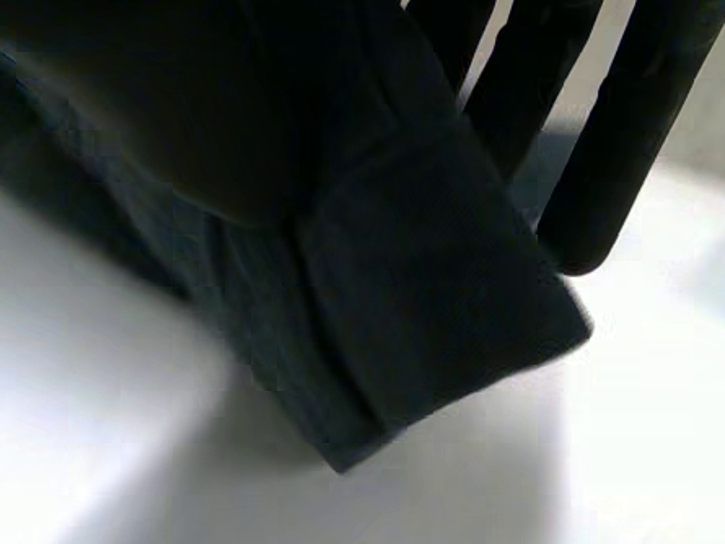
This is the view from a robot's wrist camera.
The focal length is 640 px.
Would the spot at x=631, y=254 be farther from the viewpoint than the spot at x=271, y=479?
Yes.

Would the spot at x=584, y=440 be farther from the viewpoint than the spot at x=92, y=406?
Yes.

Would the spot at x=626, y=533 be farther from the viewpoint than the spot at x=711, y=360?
No.

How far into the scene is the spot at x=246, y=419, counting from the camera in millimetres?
179

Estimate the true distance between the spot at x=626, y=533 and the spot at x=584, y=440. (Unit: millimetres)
37

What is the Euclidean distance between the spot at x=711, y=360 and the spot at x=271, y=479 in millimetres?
217

